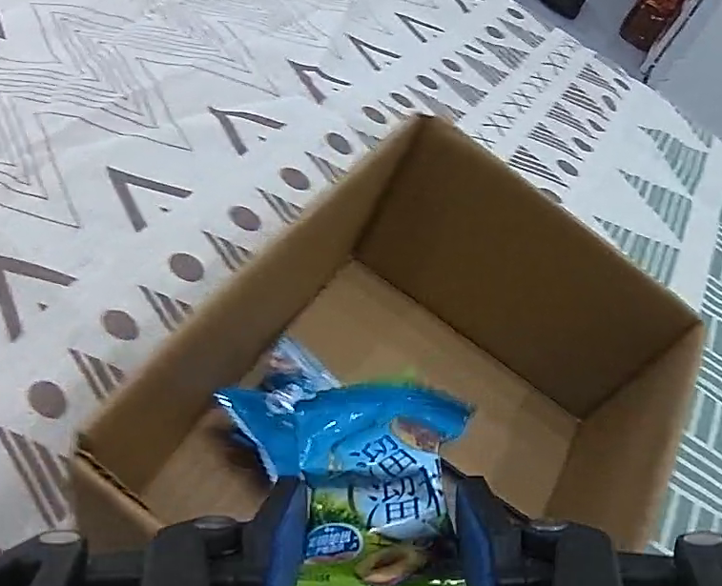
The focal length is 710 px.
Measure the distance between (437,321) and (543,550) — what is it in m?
0.248

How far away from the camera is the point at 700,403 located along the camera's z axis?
0.397 metres

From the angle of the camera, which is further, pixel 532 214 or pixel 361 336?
pixel 361 336

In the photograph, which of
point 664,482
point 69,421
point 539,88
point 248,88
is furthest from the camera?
point 539,88

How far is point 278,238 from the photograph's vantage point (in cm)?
22.4

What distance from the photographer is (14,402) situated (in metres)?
0.261

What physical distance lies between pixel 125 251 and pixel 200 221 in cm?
4.4

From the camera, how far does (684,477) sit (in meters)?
0.356

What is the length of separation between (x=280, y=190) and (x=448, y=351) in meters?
0.127

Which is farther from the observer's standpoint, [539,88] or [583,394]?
[539,88]

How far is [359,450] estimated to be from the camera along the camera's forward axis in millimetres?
143

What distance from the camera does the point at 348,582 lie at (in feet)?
0.441

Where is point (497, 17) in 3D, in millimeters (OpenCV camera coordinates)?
(126, -261, 625)

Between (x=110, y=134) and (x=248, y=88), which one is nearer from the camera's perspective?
(x=110, y=134)

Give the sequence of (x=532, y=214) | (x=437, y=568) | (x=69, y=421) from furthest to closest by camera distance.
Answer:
(x=532, y=214) > (x=69, y=421) > (x=437, y=568)

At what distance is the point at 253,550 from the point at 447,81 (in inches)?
18.95

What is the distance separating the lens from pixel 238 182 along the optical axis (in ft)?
1.227

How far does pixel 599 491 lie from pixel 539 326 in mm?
88

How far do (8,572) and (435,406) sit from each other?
9.7 cm

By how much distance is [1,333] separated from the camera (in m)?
0.275

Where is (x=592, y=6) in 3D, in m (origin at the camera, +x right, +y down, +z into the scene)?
(0.674, -0.852, 1.892)

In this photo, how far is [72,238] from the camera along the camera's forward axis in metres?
0.315

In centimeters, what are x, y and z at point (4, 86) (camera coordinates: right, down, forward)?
(-20.8, -12.2, 36.4)
